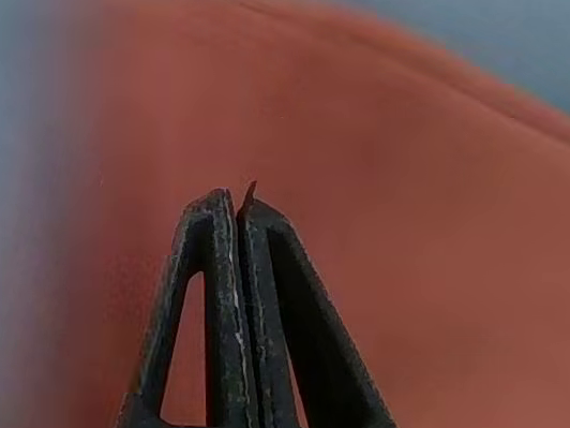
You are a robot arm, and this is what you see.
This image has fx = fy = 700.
What's the camera depth reading for pixel (496, 94) in centimetres? Answer in JSON. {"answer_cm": 16.6}
Checking: how far is the shorts at (504, 326) from my camera right now in centimetres? Answer in JSON. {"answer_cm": 16.0}
Estimate the distance from the camera to pixel (350, 403). (in centimetres) Answer in JSON. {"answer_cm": 8.8}
distance from camera to pixel (531, 316) in centimetres? Answer in JSON. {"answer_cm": 16.1}
Estimate depth: pixel (163, 118). (in centimetres) Answer in JSON. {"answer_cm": 15.4}
How far back from the lens is pixel (26, 307) in centimetres? Answer in JSON. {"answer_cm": 15.3}
depth of pixel (436, 307)
(in centimetres) Answer in JSON. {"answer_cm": 15.8}
